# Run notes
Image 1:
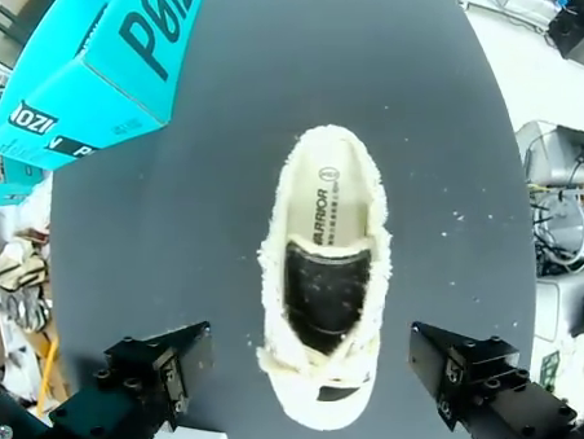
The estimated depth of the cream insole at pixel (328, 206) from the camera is 22 centimeters.
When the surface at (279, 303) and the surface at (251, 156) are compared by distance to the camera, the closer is the surface at (279, 303).
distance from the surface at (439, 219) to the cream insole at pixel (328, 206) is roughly 12 centimeters
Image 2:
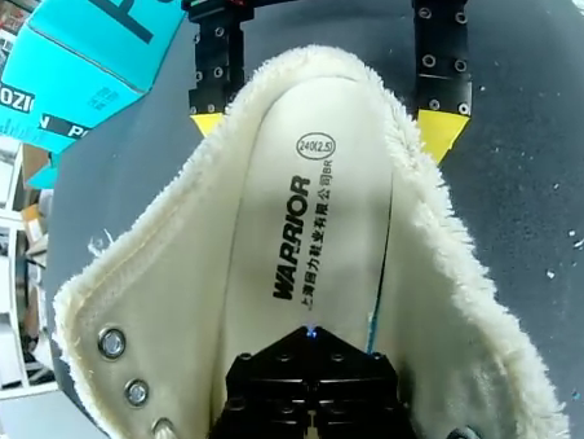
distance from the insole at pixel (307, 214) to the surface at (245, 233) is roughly 3 centimeters
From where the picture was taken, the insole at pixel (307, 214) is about 11 centimeters away.
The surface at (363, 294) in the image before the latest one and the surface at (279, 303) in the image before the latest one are 5 centimeters apart.
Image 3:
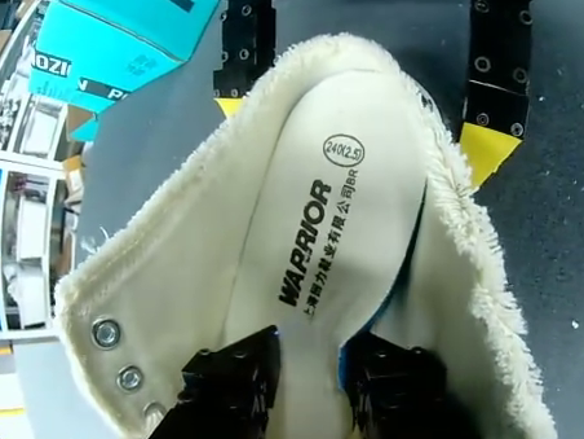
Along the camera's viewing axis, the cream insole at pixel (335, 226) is 9 centimeters out.
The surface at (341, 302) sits 10 centimeters from the camera.
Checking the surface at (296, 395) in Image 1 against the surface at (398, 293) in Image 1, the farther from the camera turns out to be the surface at (398, 293) in Image 1.
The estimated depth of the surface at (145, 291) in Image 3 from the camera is 7 centimeters.
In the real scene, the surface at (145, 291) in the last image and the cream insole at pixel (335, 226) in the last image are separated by 7 centimeters, point to point.
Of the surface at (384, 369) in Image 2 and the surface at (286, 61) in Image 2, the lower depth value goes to the surface at (384, 369) in Image 2.
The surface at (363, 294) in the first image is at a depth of 16 centimeters.
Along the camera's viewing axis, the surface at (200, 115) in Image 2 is 11 centimeters out.
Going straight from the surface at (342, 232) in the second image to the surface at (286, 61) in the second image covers 7 centimeters.
